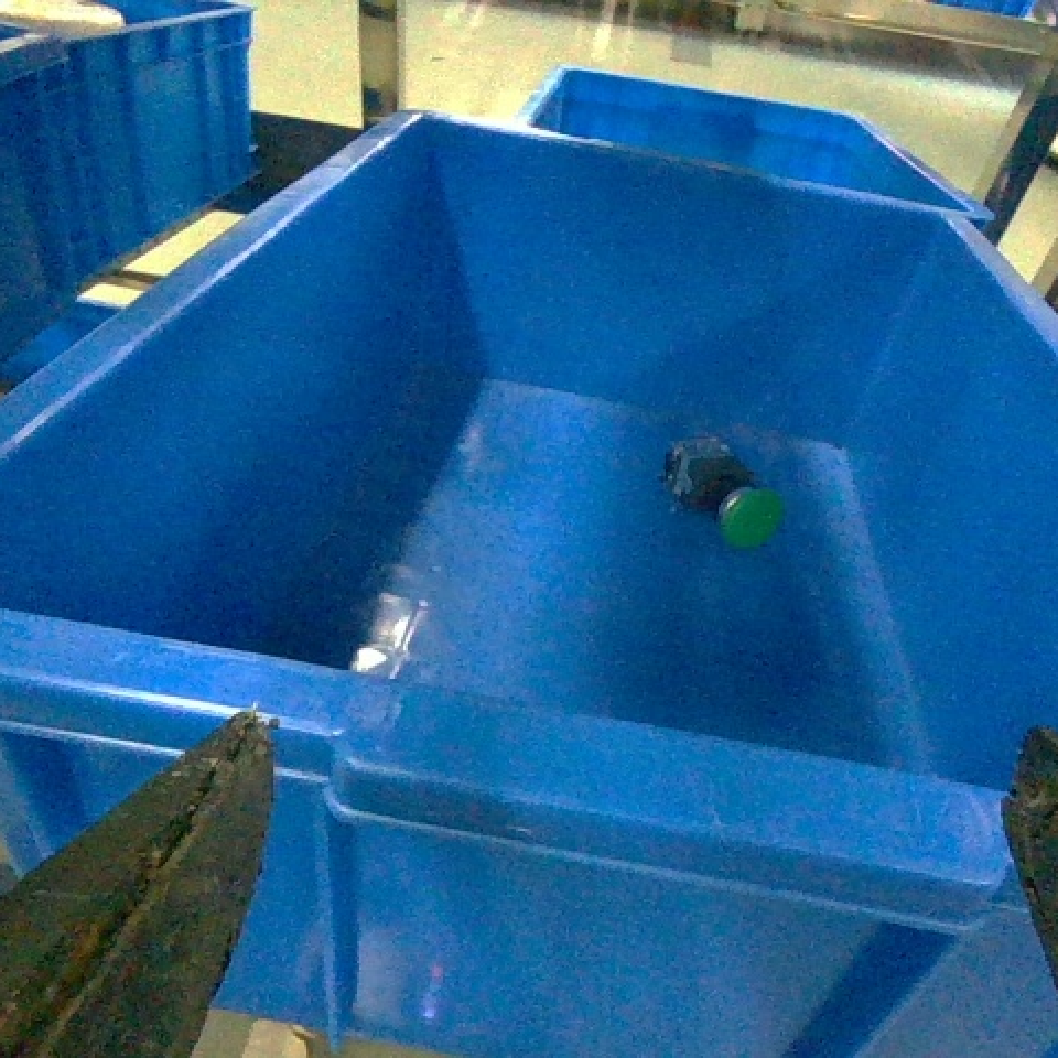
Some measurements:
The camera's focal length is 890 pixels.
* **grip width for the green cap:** 4 centimeters
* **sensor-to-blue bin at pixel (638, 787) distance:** 16 centimeters
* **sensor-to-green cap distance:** 50 centimeters
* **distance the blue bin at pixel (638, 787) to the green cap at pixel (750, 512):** 36 centimeters
